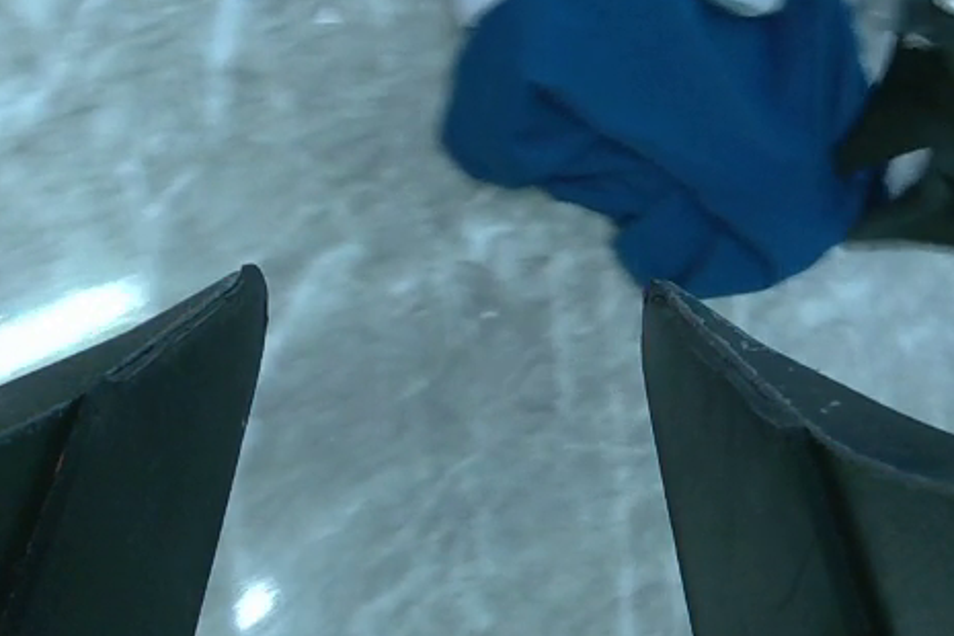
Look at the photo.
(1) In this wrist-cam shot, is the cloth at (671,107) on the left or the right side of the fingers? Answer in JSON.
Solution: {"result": "right"}
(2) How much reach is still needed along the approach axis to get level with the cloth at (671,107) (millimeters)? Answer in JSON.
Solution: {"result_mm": 164}
